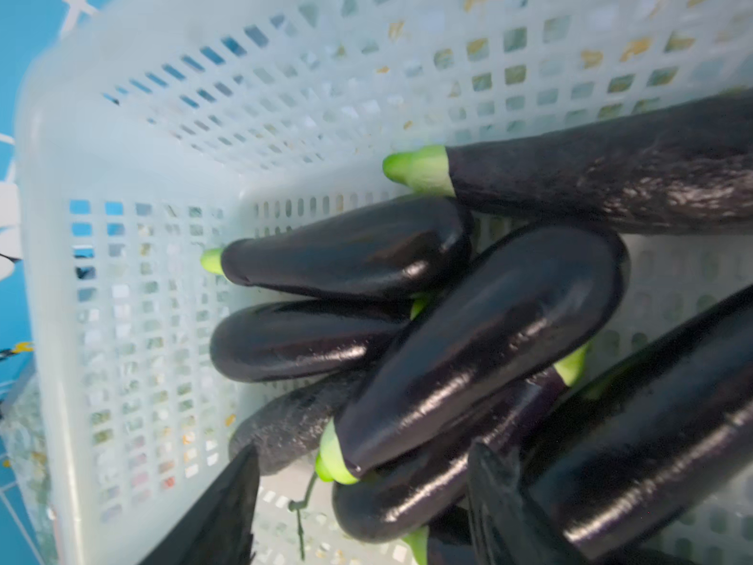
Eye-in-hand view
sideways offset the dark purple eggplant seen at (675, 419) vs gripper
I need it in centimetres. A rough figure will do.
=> right 10 cm
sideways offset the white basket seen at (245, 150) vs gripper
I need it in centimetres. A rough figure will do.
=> left 6 cm
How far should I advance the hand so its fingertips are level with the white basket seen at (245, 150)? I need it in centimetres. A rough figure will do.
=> 13 cm
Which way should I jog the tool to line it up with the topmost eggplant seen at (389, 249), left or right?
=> right
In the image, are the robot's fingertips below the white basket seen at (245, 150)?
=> yep
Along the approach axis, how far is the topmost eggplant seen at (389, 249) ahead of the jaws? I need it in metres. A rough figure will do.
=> 0.06 m
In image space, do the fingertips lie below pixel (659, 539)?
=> nope
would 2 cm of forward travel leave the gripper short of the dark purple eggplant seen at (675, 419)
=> nope
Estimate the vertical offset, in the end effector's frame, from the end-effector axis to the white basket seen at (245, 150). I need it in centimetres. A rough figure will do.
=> up 7 cm
